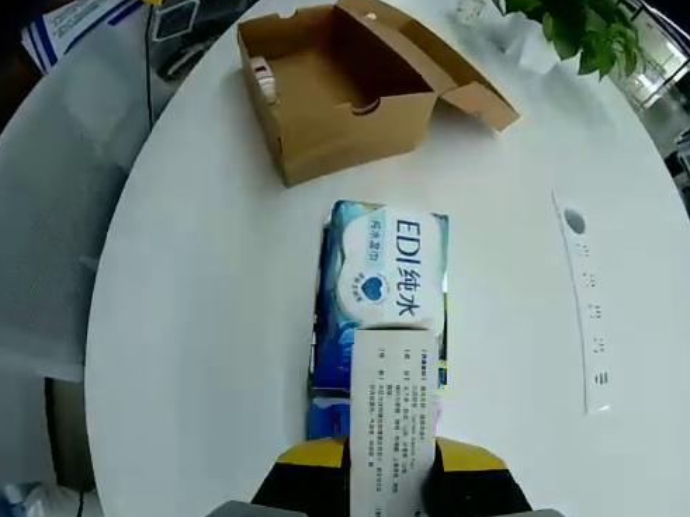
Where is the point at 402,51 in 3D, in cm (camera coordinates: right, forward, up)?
(6.4, 33.2, 29.0)

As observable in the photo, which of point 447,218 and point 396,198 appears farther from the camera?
point 396,198

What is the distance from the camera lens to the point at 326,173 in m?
0.304

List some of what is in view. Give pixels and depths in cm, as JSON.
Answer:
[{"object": "table", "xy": [208, 305], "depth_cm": 25.0}, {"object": "wipes pack", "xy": [382, 284], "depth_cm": 19.1}, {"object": "open shoe box", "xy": [335, 89], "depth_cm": 36.5}]

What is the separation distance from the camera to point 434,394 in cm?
8.1

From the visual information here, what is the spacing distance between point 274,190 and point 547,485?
42.7 centimetres

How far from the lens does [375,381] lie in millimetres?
84

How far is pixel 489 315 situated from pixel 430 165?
18.2 cm

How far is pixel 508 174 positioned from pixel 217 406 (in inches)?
16.16

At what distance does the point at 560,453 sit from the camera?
0.655 feet

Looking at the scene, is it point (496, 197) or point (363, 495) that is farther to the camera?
point (496, 197)

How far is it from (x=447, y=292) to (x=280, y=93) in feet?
1.099

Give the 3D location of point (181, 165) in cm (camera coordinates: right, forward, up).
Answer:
(-20.1, 31.2, 11.9)

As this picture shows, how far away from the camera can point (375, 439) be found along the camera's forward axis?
0.251ft

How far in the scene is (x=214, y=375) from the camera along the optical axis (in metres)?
0.226

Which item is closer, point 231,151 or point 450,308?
point 450,308

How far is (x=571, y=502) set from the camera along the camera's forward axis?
172 millimetres

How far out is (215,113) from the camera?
0.349m
